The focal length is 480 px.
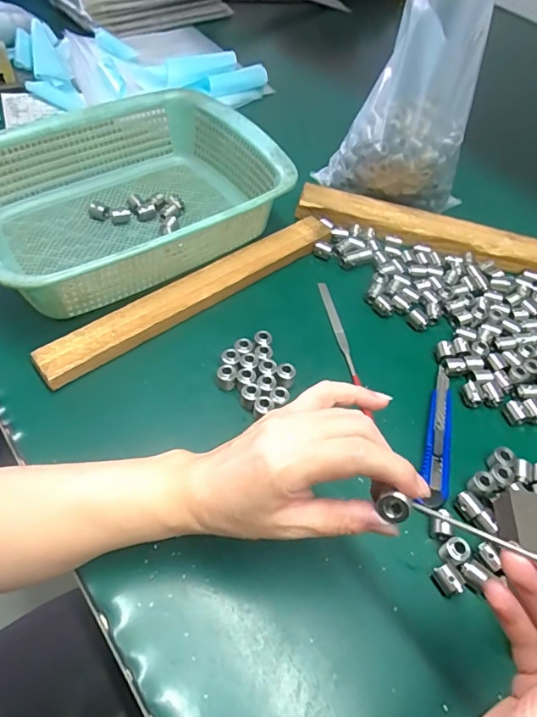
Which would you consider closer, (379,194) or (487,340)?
(487,340)

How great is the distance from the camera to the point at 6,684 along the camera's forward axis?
0.333m

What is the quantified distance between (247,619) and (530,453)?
0.260 m

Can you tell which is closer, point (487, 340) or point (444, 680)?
point (444, 680)

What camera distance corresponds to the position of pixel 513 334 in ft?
1.454

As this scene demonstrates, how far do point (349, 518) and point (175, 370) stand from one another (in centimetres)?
21.3

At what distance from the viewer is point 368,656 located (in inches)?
11.39

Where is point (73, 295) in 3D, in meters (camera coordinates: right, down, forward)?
(-0.159, -0.051, 0.391)

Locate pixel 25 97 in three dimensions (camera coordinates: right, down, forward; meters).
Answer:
(-0.316, -0.339, 0.625)

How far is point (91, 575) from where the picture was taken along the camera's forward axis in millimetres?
305

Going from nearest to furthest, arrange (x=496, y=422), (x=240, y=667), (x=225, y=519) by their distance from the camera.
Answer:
(x=225, y=519), (x=240, y=667), (x=496, y=422)

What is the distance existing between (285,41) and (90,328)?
2.774 ft

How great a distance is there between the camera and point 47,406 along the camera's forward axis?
37.6 centimetres

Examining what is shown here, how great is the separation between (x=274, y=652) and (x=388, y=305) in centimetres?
30.2

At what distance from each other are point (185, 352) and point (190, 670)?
0.753ft

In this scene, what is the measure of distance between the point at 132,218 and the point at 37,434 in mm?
249

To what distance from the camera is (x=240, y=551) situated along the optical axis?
1.046ft

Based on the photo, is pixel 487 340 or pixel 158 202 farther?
pixel 158 202

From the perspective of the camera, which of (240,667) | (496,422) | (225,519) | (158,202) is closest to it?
(225,519)

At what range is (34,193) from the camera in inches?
19.50

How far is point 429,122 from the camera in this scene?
48.1 centimetres

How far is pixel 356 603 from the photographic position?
0.307m

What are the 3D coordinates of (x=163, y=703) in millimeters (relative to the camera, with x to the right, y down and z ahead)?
(-58, 190, 265)
